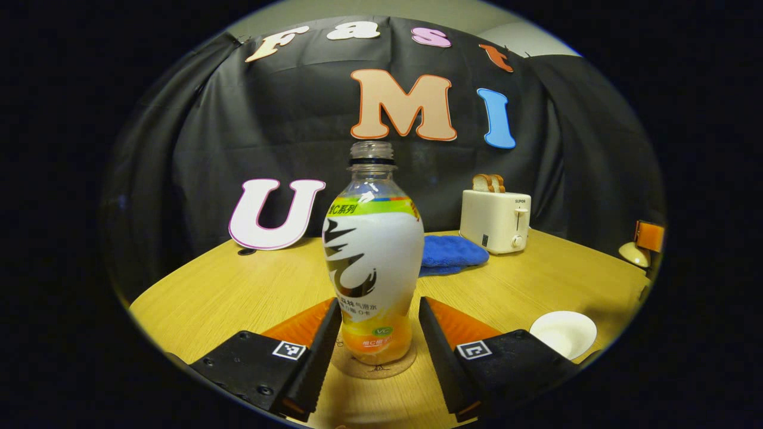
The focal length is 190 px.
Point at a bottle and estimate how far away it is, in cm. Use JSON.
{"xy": [372, 224], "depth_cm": 9.5}
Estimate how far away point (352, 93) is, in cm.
48.5
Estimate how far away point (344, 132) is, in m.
0.521
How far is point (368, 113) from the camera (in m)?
0.505
